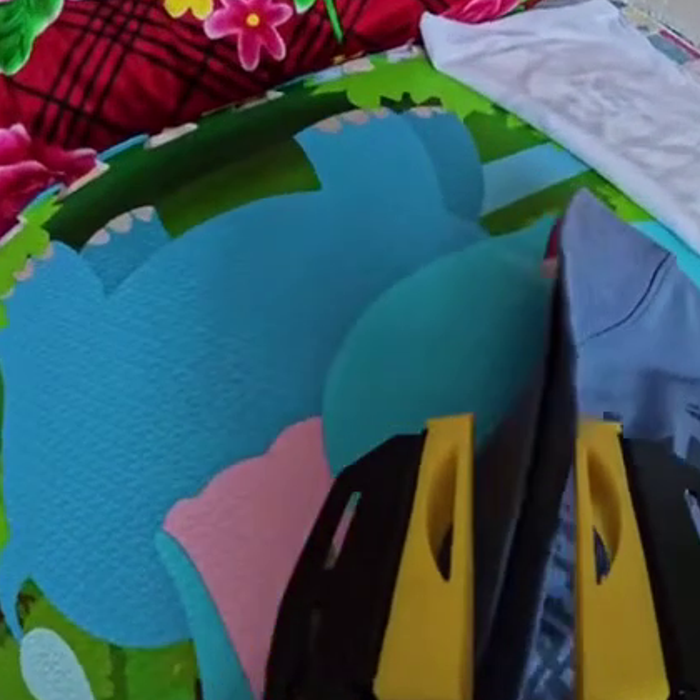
Estimate how far the spot at pixel (585, 37) lies from the spot at pixel (677, 105) in the physical scene. Reply in plain English. Straight-line distance, the spot at pixel (677, 105) to the spot at pixel (585, 37): 6.2 in.
Work out how far the spot at pixel (315, 280) is from the camera's viewpoint. Use a full sentence. The spot at pixel (315, 280) appears at a camera distance of 12.2 in.
Please tell me the depth of the spot at pixel (385, 180) as seen from the camera. Use a full sentence. The estimated depth of the spot at pixel (385, 180) from the camera is 14.0 in.
Depth of the spot at pixel (110, 560) from the viewer? Use a full sentence. The picture puts the spot at pixel (110, 560) at a depth of 9.3 in.
Are the camera and the spot at pixel (222, 102) less than 40 in apart? yes
Distance of the spot at pixel (385, 180) relative to the spot at pixel (222, 102)? Use a full sentence. The vector from the spot at pixel (222, 102) to the spot at pixel (385, 180) has a length of 6.9 in.
How far is the spot at pixel (585, 37) from where the picture was taken? Use a full sentence. In this image, the depth of the spot at pixel (585, 37) is roughly 19.0 in.
how far apart the spot at pixel (110, 560) and the spot at pixel (315, 280)
Use a full sentence. The real-world distance between the spot at pixel (110, 560) and the spot at pixel (315, 280) is approximately 8.0 in.
